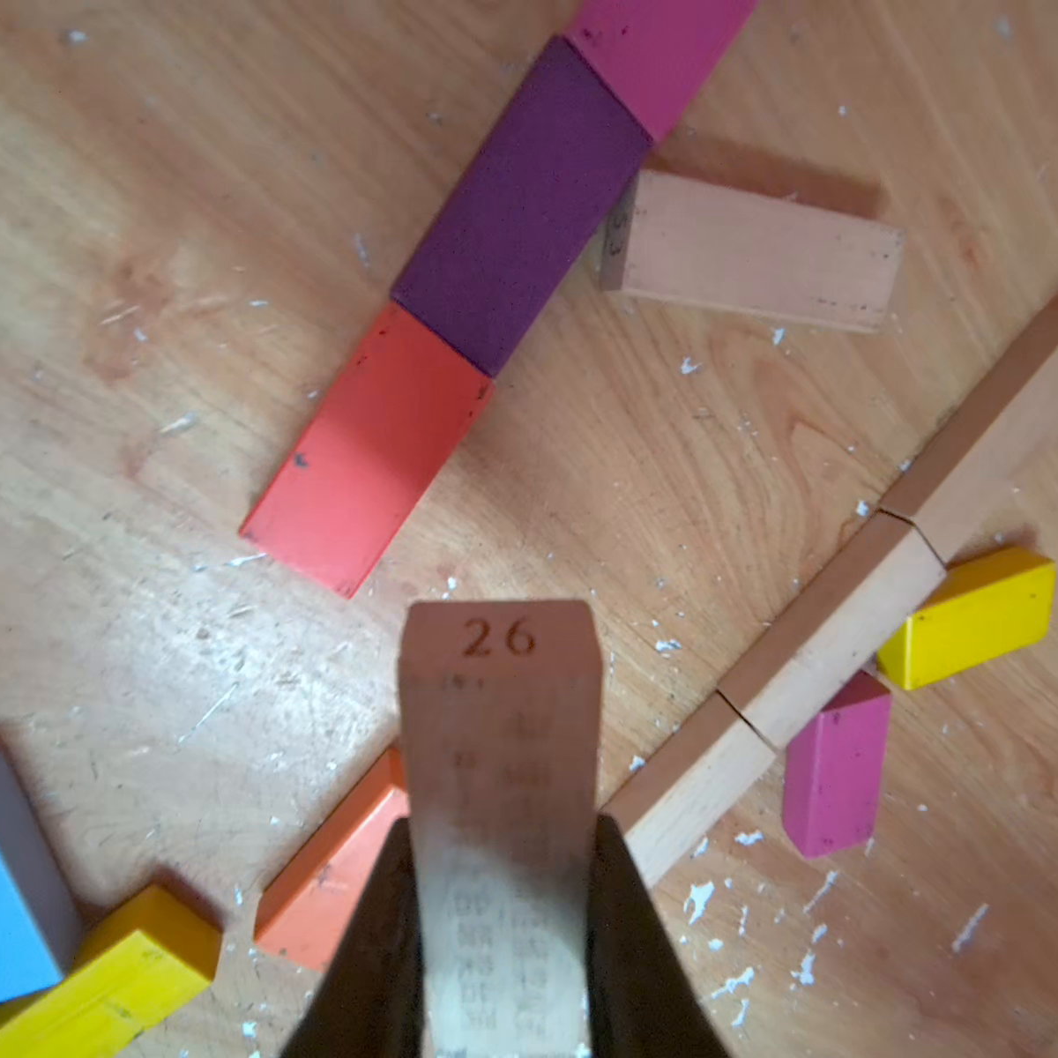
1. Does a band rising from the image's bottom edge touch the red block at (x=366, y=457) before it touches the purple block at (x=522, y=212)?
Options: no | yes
yes
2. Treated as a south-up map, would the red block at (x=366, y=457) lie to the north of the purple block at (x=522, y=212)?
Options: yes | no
yes
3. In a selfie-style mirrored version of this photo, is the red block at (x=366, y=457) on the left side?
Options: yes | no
no
